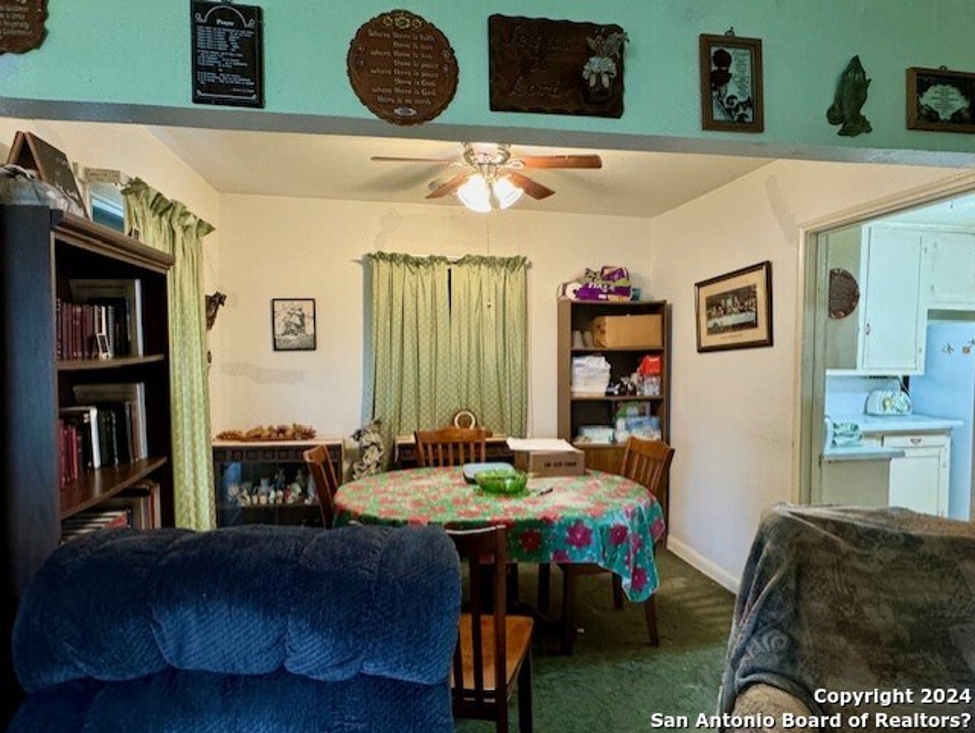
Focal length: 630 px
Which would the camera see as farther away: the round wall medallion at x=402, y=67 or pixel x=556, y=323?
pixel x=556, y=323
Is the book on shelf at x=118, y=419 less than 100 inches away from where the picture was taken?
yes
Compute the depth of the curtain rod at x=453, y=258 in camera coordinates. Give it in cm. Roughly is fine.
406 centimeters
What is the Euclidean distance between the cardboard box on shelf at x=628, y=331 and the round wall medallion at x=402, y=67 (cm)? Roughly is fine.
263 centimeters
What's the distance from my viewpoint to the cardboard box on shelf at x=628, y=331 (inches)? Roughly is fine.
159 inches
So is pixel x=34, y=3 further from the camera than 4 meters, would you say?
no
